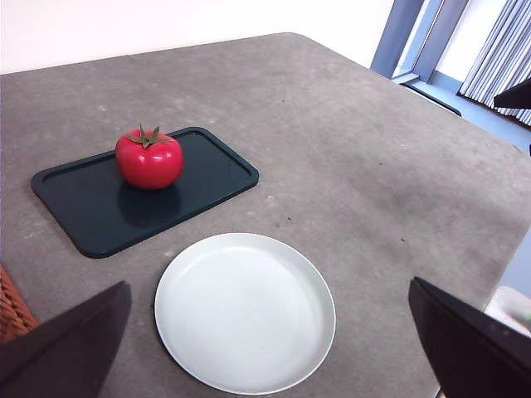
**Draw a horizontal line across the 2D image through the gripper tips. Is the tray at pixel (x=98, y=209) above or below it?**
above

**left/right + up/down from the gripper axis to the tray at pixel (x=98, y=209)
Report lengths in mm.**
213 to the left / 102 down

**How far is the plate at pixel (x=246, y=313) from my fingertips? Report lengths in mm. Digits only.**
291

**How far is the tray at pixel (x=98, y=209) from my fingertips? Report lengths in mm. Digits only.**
401

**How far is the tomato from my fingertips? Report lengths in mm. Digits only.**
382

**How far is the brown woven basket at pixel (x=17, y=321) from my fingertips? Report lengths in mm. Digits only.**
257

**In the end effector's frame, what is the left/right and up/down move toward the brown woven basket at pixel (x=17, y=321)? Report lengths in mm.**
191 to the left / 114 down

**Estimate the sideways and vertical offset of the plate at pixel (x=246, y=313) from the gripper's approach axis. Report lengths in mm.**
28 to the left / 181 down

